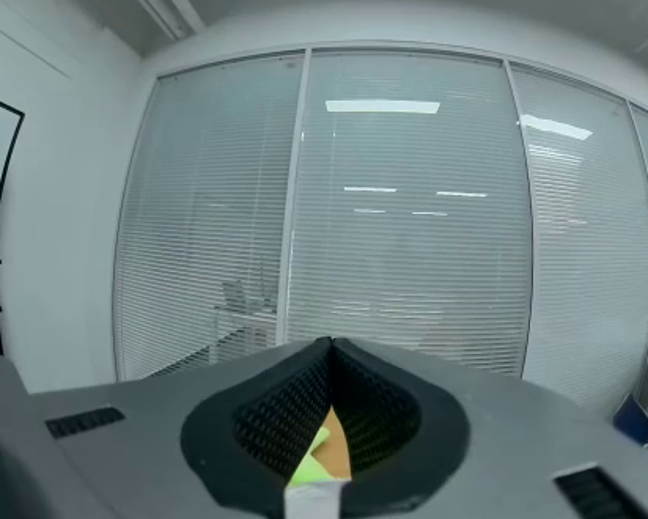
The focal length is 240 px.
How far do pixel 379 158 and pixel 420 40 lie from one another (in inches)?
31.77

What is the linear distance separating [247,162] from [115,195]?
991 millimetres

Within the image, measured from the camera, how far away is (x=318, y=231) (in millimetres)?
1037

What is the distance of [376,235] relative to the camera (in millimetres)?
996

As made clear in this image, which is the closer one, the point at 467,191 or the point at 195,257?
the point at 467,191

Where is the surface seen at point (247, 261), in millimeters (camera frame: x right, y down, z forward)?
(-359, 17, 1100)

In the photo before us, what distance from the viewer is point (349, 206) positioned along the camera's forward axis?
1013 mm

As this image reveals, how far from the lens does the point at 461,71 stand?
908 millimetres

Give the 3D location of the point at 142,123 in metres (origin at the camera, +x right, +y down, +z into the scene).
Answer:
(-1.244, -0.865, 1.205)

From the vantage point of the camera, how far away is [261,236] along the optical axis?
1085mm

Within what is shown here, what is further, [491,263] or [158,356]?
[158,356]

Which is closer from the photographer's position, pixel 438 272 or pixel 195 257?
pixel 438 272

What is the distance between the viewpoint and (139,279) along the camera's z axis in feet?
3.987

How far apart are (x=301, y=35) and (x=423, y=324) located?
169.2 centimetres

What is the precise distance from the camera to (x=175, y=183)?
1164 millimetres

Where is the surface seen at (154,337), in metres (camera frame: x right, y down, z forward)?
(-0.959, 0.475, 1.203)

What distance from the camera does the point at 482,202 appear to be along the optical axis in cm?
91.7

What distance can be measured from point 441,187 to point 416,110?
40.7 centimetres

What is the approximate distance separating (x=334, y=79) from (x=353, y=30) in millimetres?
390

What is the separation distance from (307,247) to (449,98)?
3.360 feet

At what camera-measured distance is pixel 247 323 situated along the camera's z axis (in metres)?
1.109
